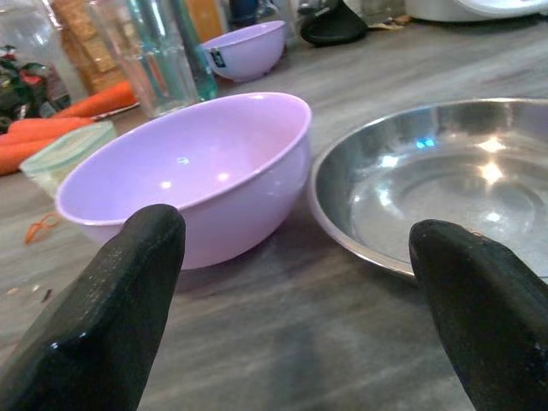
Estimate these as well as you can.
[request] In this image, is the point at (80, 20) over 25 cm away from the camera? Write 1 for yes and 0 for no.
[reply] 1
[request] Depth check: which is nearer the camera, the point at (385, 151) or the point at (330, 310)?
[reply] point at (330, 310)
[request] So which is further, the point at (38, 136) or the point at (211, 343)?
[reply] point at (38, 136)
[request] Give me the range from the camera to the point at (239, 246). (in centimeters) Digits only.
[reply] 15.9
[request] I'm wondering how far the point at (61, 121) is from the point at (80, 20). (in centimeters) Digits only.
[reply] 19.7
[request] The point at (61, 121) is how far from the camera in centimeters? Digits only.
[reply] 48.0
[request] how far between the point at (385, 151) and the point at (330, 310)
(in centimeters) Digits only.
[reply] 11.0
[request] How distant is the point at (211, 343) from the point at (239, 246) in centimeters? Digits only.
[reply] 4.4
